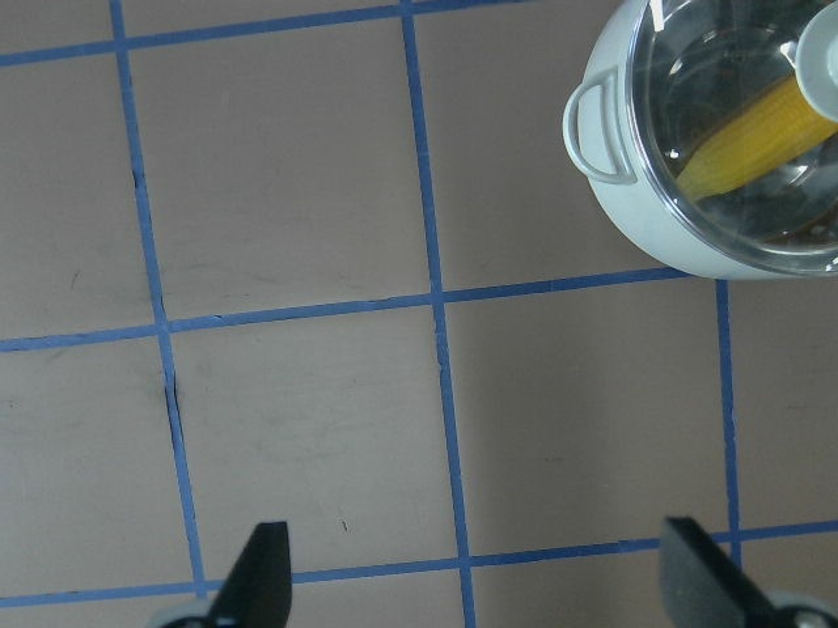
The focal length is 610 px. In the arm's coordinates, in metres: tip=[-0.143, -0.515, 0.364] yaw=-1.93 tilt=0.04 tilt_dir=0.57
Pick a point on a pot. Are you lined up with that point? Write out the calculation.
Pot: at (655, 221)
Spot straight below the gripper: (449, 347)
Offset right in the picture: about 0.136 m
Offset up in the picture: about 0.099 m
Picture right, in the arm's axes = (cos(yaw), sin(yaw)) = (cos(-1.93), sin(-1.93)) = (-0.352, -0.936)
Picture up, in the arm's axes = (-sin(yaw), cos(yaw)) = (0.936, -0.352)
Move = offset right * picture right + offset up * picture up = 0.136 * (-0.352, -0.936) + 0.099 * (0.936, -0.352) = (0.045, -0.162) m
Goal = tip + move = (-0.143, -0.515) + (0.045, -0.162) = (-0.098, -0.677) m
Distance to move = sqrt(0.045^2 + (-0.162)^2) = 0.168 m
Lined up (within 0.02 m)? 0.168 >= 0.02, so no
